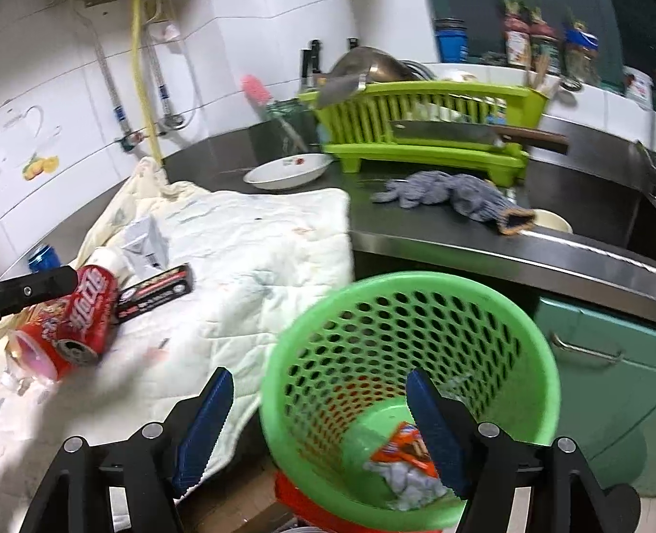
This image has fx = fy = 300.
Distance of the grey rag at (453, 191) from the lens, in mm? 369 millimeters
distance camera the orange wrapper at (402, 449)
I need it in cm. 31.8 centimeters
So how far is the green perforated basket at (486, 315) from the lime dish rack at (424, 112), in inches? 13.7 inches
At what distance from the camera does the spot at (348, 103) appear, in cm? 48.8 centimeters
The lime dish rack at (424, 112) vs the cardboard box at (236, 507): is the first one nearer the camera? yes
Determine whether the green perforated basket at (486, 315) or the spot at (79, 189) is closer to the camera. the green perforated basket at (486, 315)
